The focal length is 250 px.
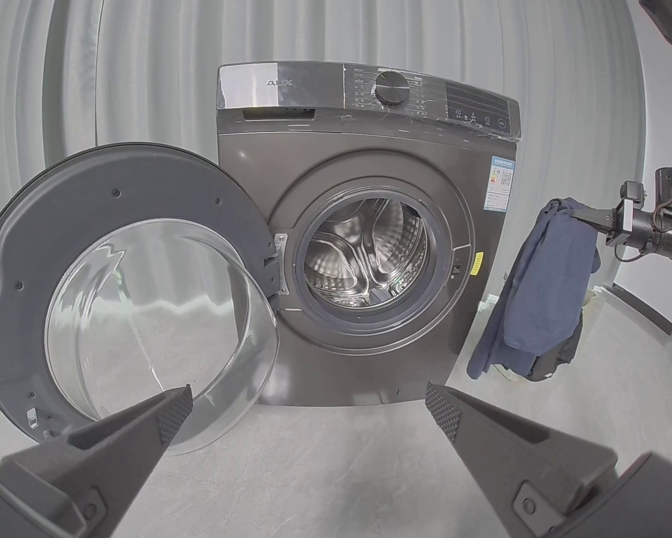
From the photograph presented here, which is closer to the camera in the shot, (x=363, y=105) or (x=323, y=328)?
(x=363, y=105)

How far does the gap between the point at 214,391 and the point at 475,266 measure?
0.58 metres

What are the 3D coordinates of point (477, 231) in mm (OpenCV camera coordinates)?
(304, -79, 496)

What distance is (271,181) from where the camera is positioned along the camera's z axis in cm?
40.9

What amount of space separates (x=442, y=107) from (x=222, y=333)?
1.761 ft

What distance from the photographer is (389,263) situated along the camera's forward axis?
2.778ft

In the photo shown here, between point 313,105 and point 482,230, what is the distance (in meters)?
0.42

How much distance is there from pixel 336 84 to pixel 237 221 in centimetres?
27.7

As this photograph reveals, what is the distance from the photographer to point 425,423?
659 mm

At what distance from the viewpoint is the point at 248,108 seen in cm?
34.0

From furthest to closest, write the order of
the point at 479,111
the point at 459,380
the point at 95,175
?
the point at 459,380 → the point at 479,111 → the point at 95,175

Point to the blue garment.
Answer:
(547, 281)

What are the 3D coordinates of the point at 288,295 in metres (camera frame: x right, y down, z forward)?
(-0.100, 0.056, 0.516)

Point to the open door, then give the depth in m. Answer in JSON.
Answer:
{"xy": [122, 281], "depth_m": 0.204}

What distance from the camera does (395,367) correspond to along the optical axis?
63.5 centimetres

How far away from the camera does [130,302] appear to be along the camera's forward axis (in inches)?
8.58

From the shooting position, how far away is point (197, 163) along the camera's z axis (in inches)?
9.87

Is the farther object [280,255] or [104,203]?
[280,255]

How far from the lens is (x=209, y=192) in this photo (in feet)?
0.90
